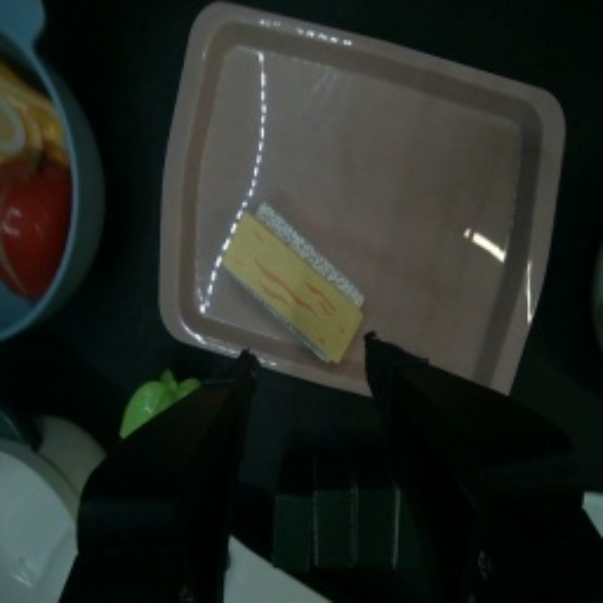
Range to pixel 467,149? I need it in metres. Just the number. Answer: 0.229
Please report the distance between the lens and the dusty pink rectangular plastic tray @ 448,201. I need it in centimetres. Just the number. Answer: 23.3
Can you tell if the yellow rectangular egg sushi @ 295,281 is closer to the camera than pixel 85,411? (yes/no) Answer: yes
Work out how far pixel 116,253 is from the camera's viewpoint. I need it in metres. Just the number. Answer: 0.248
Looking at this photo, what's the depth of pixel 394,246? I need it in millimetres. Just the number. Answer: 238
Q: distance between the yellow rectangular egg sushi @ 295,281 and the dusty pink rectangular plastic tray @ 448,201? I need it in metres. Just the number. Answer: 0.105
